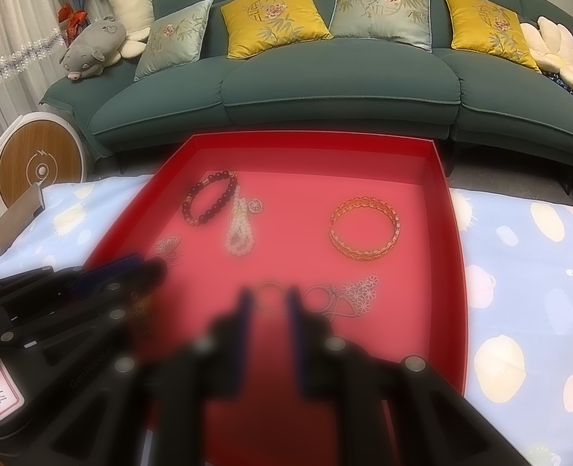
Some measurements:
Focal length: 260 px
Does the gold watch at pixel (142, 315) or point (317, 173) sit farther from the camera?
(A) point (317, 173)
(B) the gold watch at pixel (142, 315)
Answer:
(A) point (317, 173)
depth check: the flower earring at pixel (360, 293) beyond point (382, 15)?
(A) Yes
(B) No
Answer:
(B) No
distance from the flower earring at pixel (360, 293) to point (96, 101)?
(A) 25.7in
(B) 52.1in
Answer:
(B) 52.1in
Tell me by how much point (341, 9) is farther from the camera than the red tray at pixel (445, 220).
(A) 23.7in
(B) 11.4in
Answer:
(A) 23.7in
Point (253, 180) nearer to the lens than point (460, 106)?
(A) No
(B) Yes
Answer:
(B) Yes
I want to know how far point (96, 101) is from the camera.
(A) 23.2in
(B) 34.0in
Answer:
(B) 34.0in
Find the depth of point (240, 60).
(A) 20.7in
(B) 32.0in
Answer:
(B) 32.0in
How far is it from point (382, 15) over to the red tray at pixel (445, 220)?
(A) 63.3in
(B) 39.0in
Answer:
(B) 39.0in
